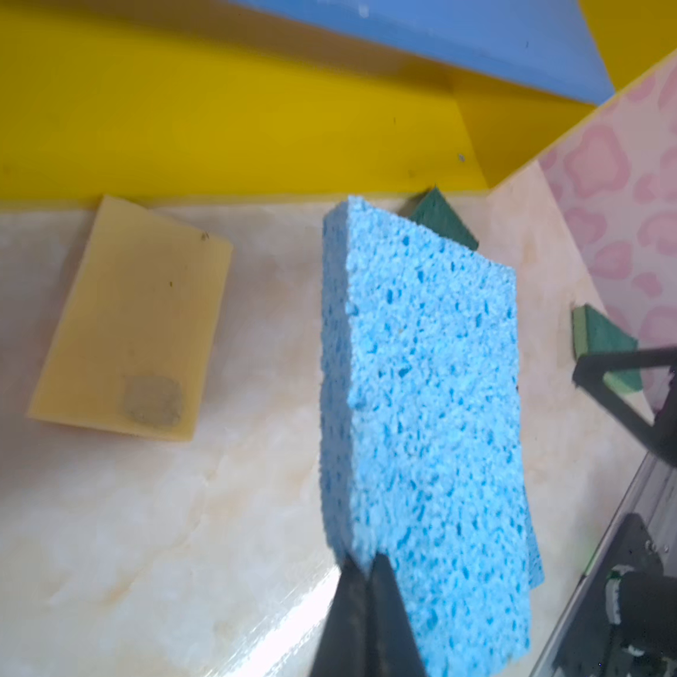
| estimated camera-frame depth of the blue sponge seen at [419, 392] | 11cm |
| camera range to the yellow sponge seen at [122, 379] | 19cm |
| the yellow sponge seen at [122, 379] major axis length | 11cm |
